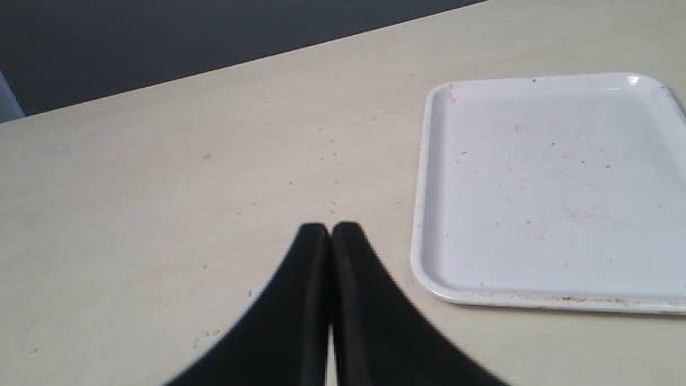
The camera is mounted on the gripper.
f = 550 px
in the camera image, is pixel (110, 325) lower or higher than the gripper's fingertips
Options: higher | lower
lower
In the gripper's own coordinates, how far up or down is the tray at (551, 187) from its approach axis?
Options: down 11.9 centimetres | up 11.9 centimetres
down 11.9 centimetres
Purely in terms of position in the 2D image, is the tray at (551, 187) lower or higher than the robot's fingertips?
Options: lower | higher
higher
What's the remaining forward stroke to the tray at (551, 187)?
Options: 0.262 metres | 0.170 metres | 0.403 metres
0.262 metres
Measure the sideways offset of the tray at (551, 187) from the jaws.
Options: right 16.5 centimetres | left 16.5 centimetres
right 16.5 centimetres
